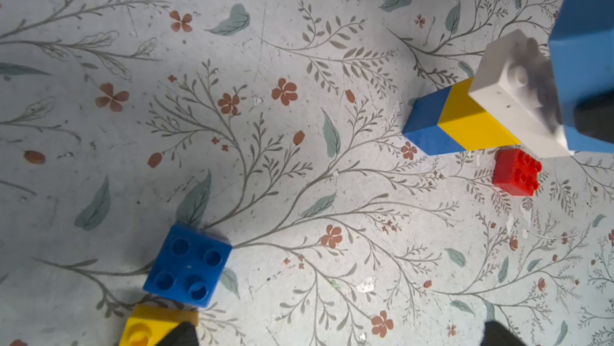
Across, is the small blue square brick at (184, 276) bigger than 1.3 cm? yep
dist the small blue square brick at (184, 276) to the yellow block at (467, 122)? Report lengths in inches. Estimated: 6.9 in.
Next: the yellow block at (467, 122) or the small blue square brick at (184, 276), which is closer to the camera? The small blue square brick.
